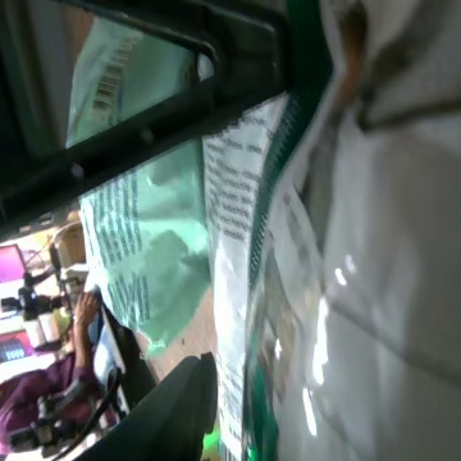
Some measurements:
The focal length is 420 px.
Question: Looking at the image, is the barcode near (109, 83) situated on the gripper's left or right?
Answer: left

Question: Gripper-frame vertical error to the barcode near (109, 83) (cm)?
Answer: 6.0cm up

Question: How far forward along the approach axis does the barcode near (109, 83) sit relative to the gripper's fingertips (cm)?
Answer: 5.2cm

